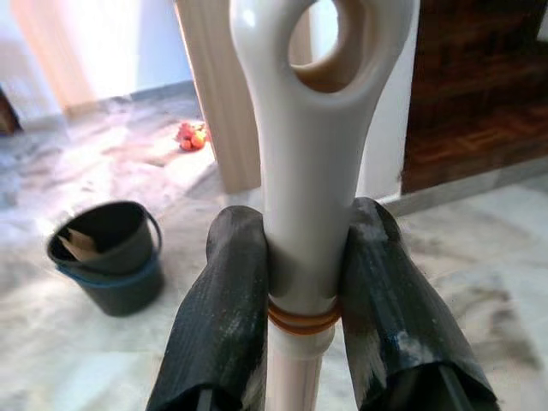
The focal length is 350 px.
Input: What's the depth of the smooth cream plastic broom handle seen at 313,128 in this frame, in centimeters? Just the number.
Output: 6.2
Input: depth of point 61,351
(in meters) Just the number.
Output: 1.004
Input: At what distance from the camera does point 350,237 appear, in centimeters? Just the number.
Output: 8.3
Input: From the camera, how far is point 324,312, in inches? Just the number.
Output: 3.7
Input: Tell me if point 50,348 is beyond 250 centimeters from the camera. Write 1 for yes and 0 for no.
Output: 0
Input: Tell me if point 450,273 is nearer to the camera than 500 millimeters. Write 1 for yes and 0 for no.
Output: 0
